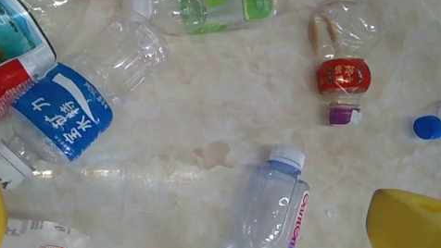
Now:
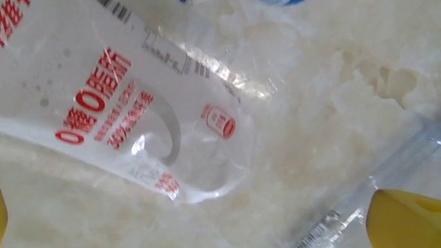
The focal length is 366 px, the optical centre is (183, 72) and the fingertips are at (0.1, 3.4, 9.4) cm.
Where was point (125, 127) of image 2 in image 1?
out of view
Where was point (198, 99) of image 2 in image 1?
[33, 246]
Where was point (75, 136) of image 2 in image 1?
out of view
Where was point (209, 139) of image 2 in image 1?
out of view
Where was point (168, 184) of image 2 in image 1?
out of view
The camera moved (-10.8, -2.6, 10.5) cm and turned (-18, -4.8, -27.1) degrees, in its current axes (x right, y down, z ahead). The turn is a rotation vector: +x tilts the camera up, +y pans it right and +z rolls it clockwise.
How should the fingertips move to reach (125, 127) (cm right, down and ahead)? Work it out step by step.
Match in image 1: out of view, so can't triangulate
Depth by eye: about 15.5 cm
Right of the camera = (x - centre x) * depth / focal length = (125 - 183) * 15.5 / 366 = -2.5 cm
Down from the camera = (y - centre y) * depth / focal length = (127 - 72) * 15.5 / 366 = 2.3 cm
From the fingertips = (right, down, depth) - fingertips = (-2.5, 2.3, 15.5) - (0.1, 3.4, 9.4) = (-2.6, -1.1, 6.1) cm
Would closing now pinch that exact spot? no
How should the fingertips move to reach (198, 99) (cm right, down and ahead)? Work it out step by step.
Match in image 1: (33, 246)
Lens distortion: small
Corrected for the turn = (33, 246) rotated by (18, 4.8, 27.1) degrees = (44, 50)
Parallax in x = 44 - 198 = -154 px
Pixels from centre = 44 - 183 = -139 px
Depth = (focal length * move right - pixels from centre * move ahead) / parallax = (366 * (-10.8) - (-139) * 10.5) / (-154) = (-3952.8 - (-1459.5)) / (-154) = -2493.3 / (-154) = 16.2 cm
Right of the camera = (x - centre x) * depth / focal length = (198 - 183) * 16.2 / 366 = 0.7 cm
Down from the camera = (y - centre y) * depth / focal length = (99 - 72) * 16.2 / 366 = 1.2 cm
From the fingertips = (right, down, depth) - fingertips = (0.7, 1.2, 16.2) - (0.1, 3.4, 9.4) = (0.6, -2.2, 6.8) cm
Would closing now pinch that exact spot? no
